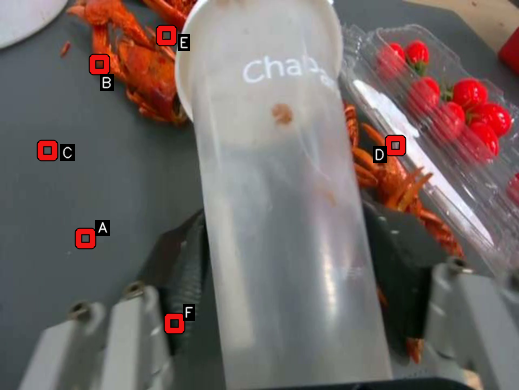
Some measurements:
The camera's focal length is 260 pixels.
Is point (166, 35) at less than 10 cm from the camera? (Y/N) N.
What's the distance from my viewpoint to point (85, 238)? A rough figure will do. 13 cm.
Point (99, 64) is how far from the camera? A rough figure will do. 18 cm.
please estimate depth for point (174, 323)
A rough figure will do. 9 cm.
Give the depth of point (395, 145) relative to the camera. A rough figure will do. 18 cm.
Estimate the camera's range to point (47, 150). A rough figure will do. 15 cm.
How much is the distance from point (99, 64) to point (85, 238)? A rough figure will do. 10 cm.
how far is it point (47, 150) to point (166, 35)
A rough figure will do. 11 cm.
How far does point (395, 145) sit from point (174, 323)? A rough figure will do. 16 cm.
